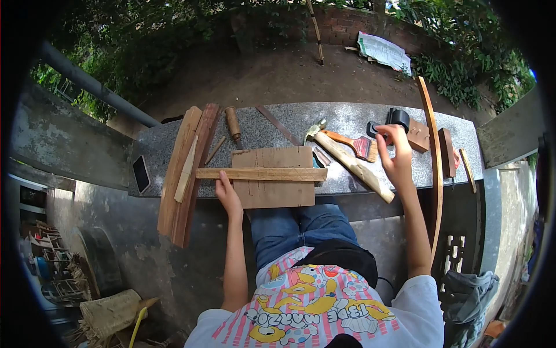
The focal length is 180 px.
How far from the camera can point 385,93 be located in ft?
5.338

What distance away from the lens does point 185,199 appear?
0.483 meters

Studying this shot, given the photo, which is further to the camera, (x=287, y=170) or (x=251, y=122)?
(x=251, y=122)

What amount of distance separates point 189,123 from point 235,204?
32.9 cm

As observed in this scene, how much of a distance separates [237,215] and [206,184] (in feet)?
0.543

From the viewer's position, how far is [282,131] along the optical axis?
1.744 feet

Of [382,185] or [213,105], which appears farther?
[213,105]

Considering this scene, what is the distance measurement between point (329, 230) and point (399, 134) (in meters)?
0.350

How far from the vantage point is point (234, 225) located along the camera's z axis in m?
0.433

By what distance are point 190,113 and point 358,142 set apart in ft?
1.837

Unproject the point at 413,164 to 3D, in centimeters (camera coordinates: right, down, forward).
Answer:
(43.8, -4.0, 46.5)

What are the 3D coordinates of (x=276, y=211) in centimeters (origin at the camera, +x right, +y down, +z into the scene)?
(-1.4, 11.5, 58.2)

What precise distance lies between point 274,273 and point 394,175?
372 millimetres

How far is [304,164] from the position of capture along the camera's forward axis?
0.462 meters

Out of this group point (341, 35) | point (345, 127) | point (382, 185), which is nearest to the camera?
point (382, 185)

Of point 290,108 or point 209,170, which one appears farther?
point 290,108

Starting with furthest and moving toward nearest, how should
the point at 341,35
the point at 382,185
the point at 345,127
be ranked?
the point at 341,35 → the point at 345,127 → the point at 382,185

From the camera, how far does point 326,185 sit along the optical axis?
0.488 m

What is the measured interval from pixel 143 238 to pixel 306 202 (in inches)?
60.00

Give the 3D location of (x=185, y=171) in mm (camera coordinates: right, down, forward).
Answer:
(-294, -16, 493)

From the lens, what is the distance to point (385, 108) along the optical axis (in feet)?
1.681

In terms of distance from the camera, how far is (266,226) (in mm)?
568

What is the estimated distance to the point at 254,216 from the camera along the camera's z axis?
0.600 metres
